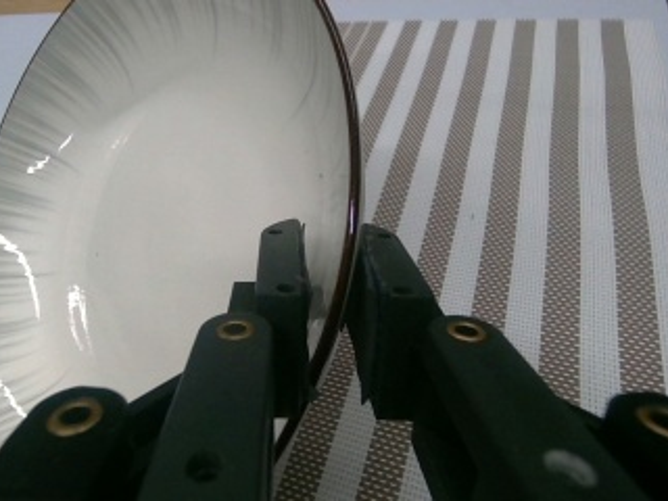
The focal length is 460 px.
How far does point (x=132, y=307) lie from the point of view of this shot (inches)? Just the number.
6
How far is point (x=132, y=49) from where the picture was taken (inches)? Just the number.
6
Ranking point (x=652, y=55) and point (x=21, y=40) by distance from the camera, which comes out farther?
point (x=21, y=40)
